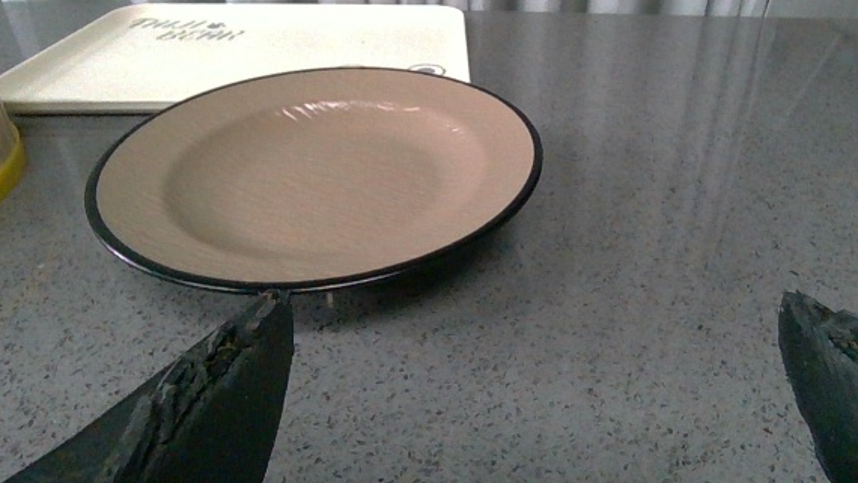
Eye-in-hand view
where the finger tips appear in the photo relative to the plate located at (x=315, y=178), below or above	below
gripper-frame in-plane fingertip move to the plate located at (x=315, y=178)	left 0.100 m, down 0.104 m
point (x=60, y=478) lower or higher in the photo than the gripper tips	lower
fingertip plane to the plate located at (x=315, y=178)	0.220 m
